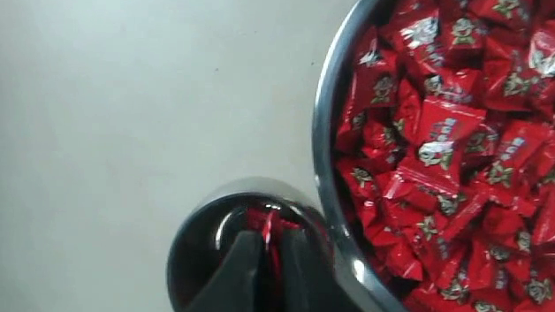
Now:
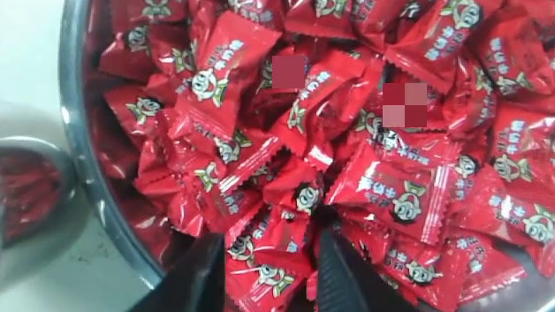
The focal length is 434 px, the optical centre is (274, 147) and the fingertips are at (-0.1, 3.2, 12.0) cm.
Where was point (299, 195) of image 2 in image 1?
[519, 237]
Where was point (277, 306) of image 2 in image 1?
out of view
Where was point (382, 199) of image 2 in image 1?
out of view
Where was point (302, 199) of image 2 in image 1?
[522, 241]
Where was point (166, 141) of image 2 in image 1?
[383, 201]
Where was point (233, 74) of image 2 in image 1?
[455, 144]
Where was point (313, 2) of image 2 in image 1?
[503, 86]
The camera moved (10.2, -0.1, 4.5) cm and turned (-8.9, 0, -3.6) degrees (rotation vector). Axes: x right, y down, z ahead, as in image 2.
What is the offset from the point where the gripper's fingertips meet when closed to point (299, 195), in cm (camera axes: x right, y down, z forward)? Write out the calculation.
Match in image 1: (519, 237)
Lens distortion: small
Corrected for the turn = (519, 237) rotated by (8.9, 0, 3.6) degrees = (510, 183)
Parallax in x = 510 - 299 = 211 px
Pixels from centre = 510 - 274 = 236 px
Depth = (focal length * move right - pixels from centre * move ahead) / parallax = (434 * 10.2 - 236 * 4.5) / 211 = (4426.8 - 1062) / 211 = 3364.8 / 211 = 15.9 cm
Right of the camera = (x - centre x) * depth / focal length = (299 - 274) * 15.9 / 434 = 0.9 cm
Down from the camera = (y - centre y) * depth / focal length = (195 - 147) * 15.9 / 434 = 1.8 cm
From the fingertips = (right, down, depth) - fingertips = (0.9, 1.8, 15.9) - (-0.1, 3.2, 12.0) = (1.0, -1.4, 3.9) cm
Between the fingers? no
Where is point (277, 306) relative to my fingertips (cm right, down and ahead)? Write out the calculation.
Match in image 1: out of view, so can't triangulate
Depth by eye ≈ 18.1 cm
Right of the camera = (x - centre x) * depth / focal length = (277 - 274) * 18.1 / 434 = 0.1 cm
Down from the camera = (y - centre y) * depth / focal length = (306 - 147) * 18.1 / 434 = 6.6 cm
From the fingertips = (right, down, depth) - fingertips = (0.1, 6.6, 18.1) - (-0.1, 3.2, 12.0) = (0.2, 3.4, 6.1) cm
Between the fingers? no
